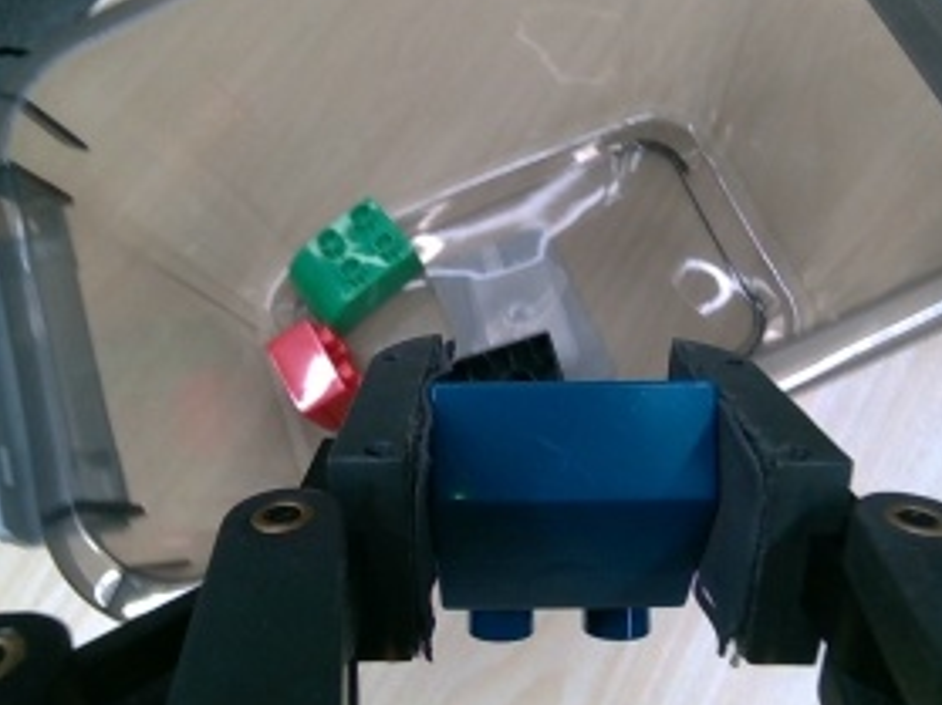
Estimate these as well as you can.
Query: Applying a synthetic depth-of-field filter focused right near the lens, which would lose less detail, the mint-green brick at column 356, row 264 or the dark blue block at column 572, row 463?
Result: the dark blue block
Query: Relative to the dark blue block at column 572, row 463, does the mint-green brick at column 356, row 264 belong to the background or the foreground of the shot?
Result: the background
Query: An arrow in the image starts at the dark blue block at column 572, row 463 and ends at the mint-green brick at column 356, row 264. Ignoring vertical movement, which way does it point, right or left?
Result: left
